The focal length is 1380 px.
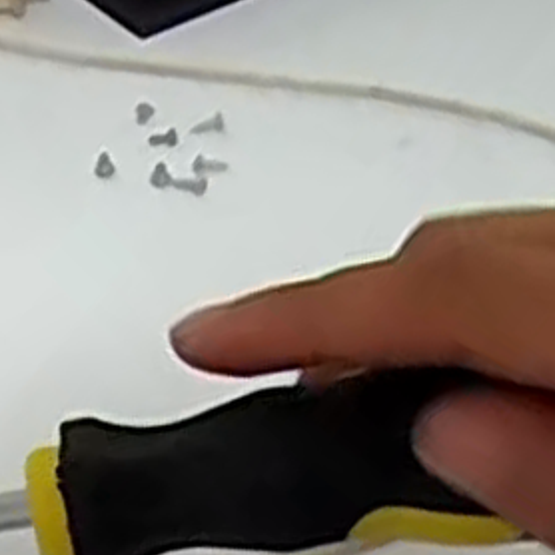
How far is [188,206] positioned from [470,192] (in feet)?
0.33

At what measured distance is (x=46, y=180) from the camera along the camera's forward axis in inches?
19.79

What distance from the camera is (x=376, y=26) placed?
0.91 m

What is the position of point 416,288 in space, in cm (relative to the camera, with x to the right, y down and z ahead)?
(1.8, 0.1, 18.2)

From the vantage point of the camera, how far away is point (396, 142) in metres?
0.51

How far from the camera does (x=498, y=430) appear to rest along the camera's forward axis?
0.18 metres

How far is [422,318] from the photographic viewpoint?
0.18 m

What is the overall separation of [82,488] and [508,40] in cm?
70.4

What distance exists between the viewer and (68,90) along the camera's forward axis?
542 mm

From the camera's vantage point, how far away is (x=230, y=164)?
502 mm

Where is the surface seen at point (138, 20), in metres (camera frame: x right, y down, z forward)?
(-0.059, -0.109, 0.578)

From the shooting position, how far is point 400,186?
0.50 metres

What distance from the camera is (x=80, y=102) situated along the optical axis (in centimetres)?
53.4

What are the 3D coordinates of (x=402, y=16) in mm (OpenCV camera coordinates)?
(80, -167, 885)
